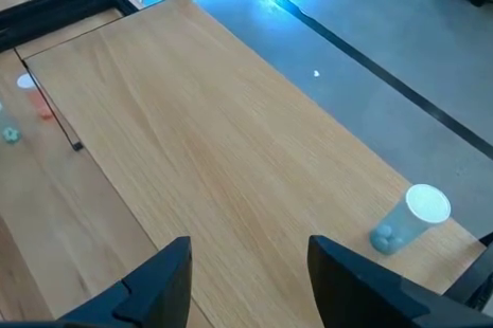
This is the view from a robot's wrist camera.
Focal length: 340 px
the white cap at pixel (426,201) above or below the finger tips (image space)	above
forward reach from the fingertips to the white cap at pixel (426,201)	93mm
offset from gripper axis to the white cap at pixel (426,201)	right by 111mm, down by 22mm
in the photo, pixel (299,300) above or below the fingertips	below
